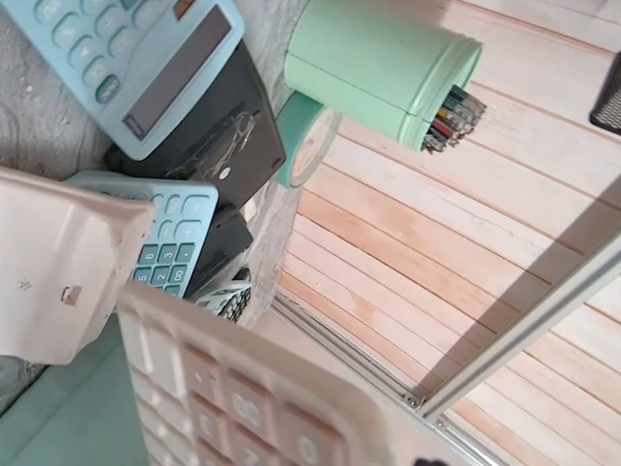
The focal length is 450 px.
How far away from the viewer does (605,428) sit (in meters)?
0.811

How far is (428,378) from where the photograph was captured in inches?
38.70

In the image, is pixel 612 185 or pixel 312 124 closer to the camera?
pixel 312 124

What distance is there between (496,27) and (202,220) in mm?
390

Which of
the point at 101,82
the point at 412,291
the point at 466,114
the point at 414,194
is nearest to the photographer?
the point at 101,82

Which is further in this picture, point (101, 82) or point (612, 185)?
point (612, 185)

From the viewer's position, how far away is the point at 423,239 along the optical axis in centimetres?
77.5

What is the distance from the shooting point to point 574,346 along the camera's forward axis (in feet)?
2.461

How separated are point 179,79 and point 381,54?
0.222 meters

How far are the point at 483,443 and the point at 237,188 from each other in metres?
0.798

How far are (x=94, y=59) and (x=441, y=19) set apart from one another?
1.462ft

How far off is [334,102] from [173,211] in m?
0.226

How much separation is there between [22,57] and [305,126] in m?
0.346

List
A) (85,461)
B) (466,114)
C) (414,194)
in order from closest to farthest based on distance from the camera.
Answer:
(85,461)
(466,114)
(414,194)

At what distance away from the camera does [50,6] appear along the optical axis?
18.7 cm

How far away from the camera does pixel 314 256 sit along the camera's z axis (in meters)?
0.937

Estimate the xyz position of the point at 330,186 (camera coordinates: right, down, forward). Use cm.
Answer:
(2.5, -7.3, 79.9)

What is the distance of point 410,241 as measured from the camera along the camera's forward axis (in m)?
0.788

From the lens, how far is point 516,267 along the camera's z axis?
72.5cm

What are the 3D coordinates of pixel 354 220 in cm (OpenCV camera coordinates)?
(6.5, -2.1, 82.2)

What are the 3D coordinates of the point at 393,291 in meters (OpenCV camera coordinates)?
(0.135, 0.097, 0.882)

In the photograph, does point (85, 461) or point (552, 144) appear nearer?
point (85, 461)

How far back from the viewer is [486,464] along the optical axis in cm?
97.5
